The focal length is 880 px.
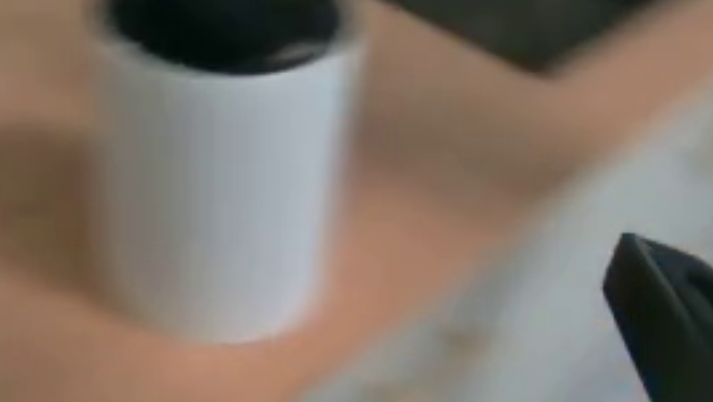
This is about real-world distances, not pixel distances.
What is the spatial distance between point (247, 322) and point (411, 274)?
14.5 centimetres

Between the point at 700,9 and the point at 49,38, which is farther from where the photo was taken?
the point at 700,9

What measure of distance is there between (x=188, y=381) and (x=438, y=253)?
0.688 feet

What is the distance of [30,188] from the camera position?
1.935 ft

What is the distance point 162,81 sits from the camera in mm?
377

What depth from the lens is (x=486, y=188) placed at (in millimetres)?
682

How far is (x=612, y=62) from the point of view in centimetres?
85.8

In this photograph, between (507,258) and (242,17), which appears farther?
(507,258)

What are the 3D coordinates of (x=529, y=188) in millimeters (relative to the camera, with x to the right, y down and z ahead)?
(129, -7, 694)

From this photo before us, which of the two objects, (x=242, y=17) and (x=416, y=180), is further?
(x=416, y=180)

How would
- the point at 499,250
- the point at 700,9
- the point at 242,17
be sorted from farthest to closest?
the point at 700,9 > the point at 499,250 > the point at 242,17

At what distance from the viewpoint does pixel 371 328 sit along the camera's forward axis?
1.824ft

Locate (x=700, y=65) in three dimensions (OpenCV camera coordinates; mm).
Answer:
(317, -123, 883)

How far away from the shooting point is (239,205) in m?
0.425

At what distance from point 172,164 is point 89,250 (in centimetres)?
17.9

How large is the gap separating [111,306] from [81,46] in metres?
0.296

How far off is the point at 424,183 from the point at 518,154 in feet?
0.309

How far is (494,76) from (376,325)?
325mm

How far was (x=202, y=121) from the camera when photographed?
389 millimetres

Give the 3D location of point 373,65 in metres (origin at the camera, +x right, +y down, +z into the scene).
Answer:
(0.012, -0.115, 0.778)

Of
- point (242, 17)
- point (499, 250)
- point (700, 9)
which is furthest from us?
point (700, 9)

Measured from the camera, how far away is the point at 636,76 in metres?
0.849

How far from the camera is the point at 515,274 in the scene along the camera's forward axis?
68.1cm
